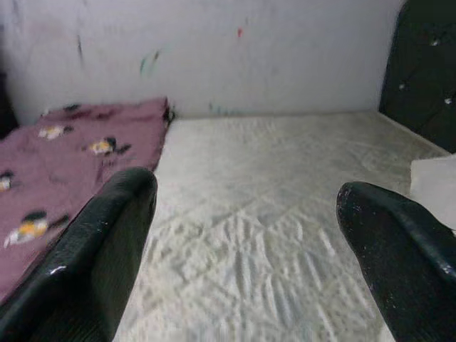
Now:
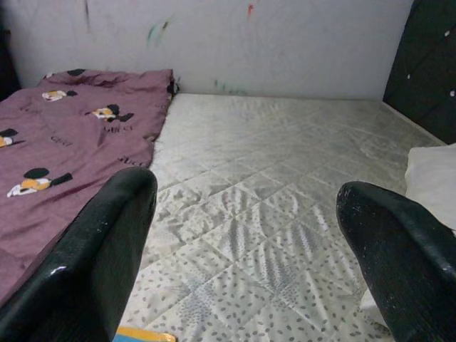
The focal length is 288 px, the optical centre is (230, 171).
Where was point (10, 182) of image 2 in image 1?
[7, 229]
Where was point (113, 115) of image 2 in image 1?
[110, 149]
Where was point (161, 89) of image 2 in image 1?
[157, 117]
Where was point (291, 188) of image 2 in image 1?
[294, 212]
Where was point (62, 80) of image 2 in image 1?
[58, 117]
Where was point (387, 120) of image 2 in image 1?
[385, 130]
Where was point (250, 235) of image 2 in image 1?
[256, 268]
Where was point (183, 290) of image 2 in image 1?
[190, 337]
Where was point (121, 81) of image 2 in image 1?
[117, 113]
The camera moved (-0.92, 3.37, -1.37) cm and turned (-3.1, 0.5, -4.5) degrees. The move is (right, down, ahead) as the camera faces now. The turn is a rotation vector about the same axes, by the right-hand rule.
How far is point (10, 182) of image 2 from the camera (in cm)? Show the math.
Same point in image 1: (7, 229)
Lens distortion: small
With the camera's turn undone = (7, 229) rotated by (3.1, -0.5, 4.5) degrees = (1, 196)
Parallax in y = 196 - 182 = 14 px
Pixels from centre = 196 - 171 = 25 px
Depth = (focal length · move down - pixels from centre · move ahead) / parallax = (288 · 3.37 - 25 · (-1.37)) / 14 = (970.56 - (-34.25)) / 14 = 1004.81 / 14 = 71.8 cm
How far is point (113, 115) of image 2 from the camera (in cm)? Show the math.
Same point in image 1: (110, 149)
Lens distortion: small
With the camera's turn undone = (110, 149) rotated by (3.1, -0.5, 4.5) degrees = (109, 124)
Parallax in y = 124 - 115 = 9 px, too small to triangulate
Depth ≈ 110.1 cm
